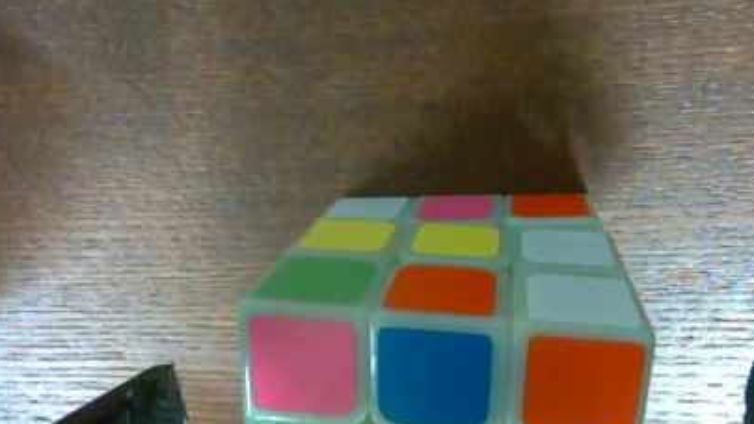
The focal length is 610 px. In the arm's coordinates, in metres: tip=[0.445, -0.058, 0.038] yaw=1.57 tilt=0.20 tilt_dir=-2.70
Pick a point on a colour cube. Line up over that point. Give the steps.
Colour cube: pixel (447, 331)
Going straight down, the gripper lands at: (447, 399)
Error right in the image ~ 0.002 m
Error up in the image ~ 0.018 m
Image right, in the arm's axes = (cos(yaw), sin(yaw)) = (cos(1.57), sin(1.57)) = (0.001, 1.000)
Image up, in the arm's axes = (-sin(yaw), cos(yaw)) = (-1.000, 0.001)
Move = error right * image right + error up * image up = 0.002 * (0.001, 1.000) + 0.018 * (-1.000, 0.001) = (-0.018, 0.002) m
Goal = tip + move = (0.445, -0.058) + (-0.018, 0.002) = (0.427, -0.056) m
Length of the move = sqrt((-0.018)**2 + 0.002**2) = 0.018 m
Lined up already (within 0.02 m)? 0.018 < 0.02, so yes
